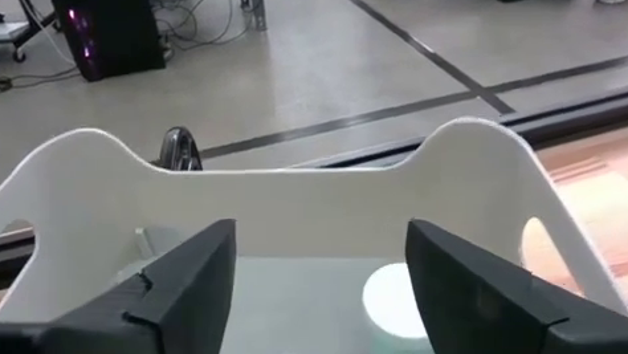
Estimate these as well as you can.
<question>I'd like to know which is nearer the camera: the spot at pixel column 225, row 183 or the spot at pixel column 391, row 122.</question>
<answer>The spot at pixel column 225, row 183.</answer>
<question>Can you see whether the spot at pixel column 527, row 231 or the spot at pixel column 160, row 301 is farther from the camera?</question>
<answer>The spot at pixel column 527, row 231.</answer>
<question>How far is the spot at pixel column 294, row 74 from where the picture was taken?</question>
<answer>~230.2 centimeters.</answer>
